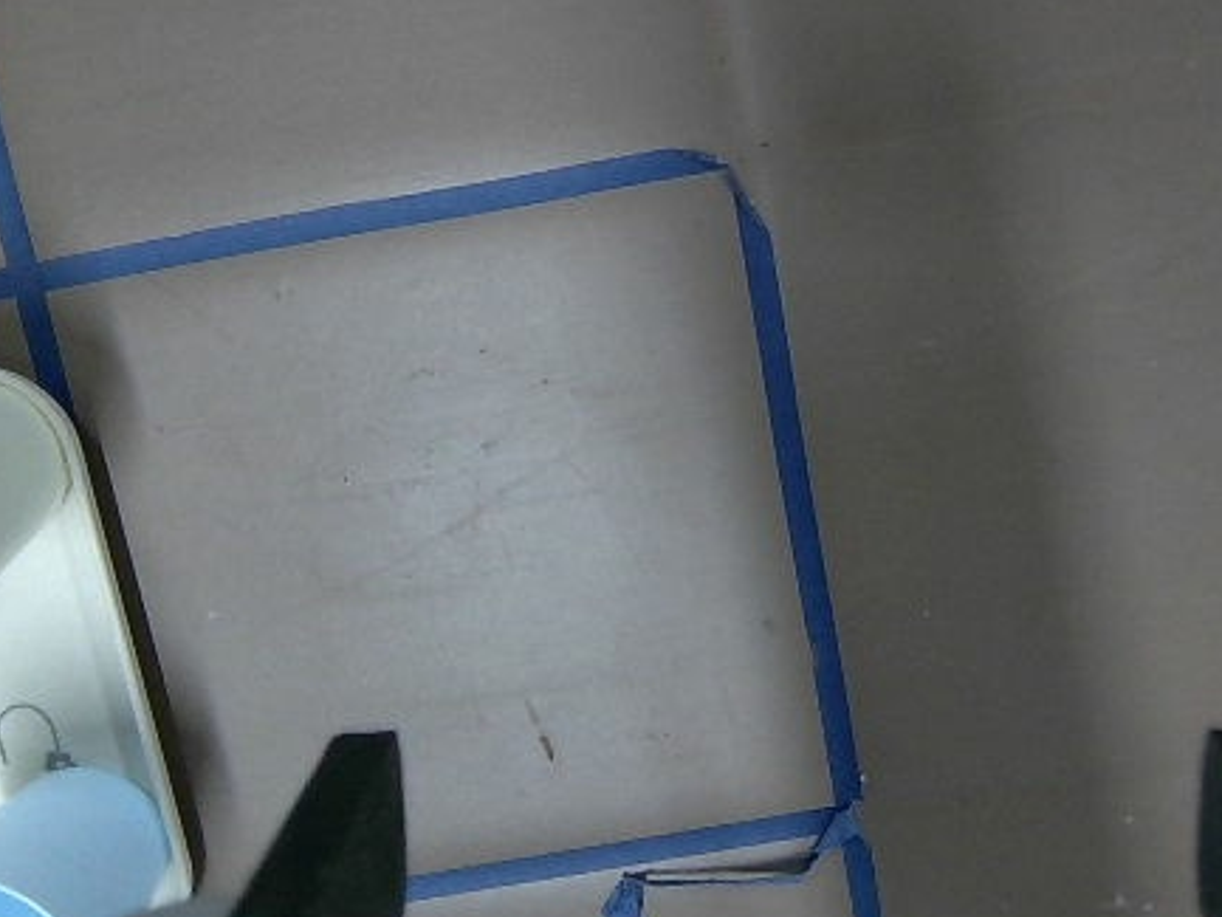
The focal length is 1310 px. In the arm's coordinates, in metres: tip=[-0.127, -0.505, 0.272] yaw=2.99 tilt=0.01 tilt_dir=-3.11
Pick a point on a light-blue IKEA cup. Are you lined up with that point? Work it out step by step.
Light-blue IKEA cup: at (69, 859)
Spot straight below the gripper: (746, 366)
Error right in the image: about -0.214 m
Error up in the image: about -0.143 m
Image right, in the arm's axes = (cos(yaw), sin(yaw)) = (cos(2.99), sin(2.99)) = (-0.989, 0.151)
Image up, in the arm's axes = (-sin(yaw), cos(yaw)) = (-0.151, -0.989)
Move = error right * image right + error up * image up = -0.214 * (-0.989, 0.151) + (-0.143) * (-0.151, -0.989) = (0.233, 0.109) m
Goal = tip + move = (-0.127, -0.505) + (0.233, 0.109) = (0.106, -0.396) m
Distance to move = sqrt(0.233^2 + 0.109^2) = 0.257 m
Lined up (within 0.02 m)? 0.257 >= 0.02, so no
